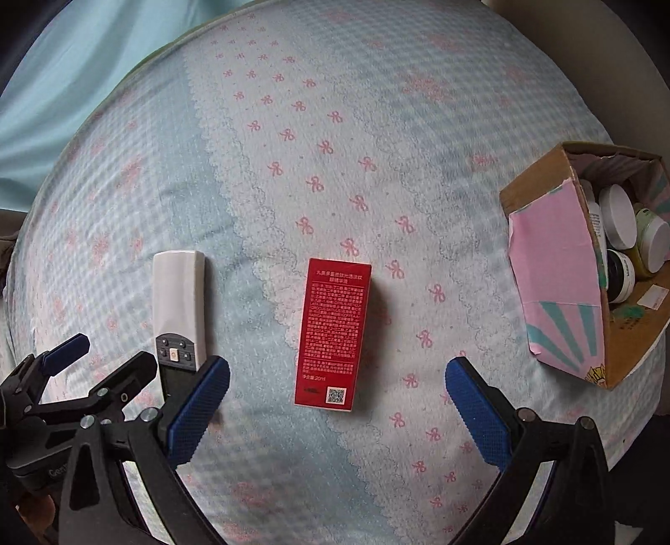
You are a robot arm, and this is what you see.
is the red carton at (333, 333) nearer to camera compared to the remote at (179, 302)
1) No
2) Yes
2)
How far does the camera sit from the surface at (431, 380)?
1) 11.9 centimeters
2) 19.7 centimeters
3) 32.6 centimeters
2)
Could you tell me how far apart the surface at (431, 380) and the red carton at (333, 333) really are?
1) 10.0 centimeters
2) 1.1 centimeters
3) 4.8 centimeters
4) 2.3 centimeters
1)
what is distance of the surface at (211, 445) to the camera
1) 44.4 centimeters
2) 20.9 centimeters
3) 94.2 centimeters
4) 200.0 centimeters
2)
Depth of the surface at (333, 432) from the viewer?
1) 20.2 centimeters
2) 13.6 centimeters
1)
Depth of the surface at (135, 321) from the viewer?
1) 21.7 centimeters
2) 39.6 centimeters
1)
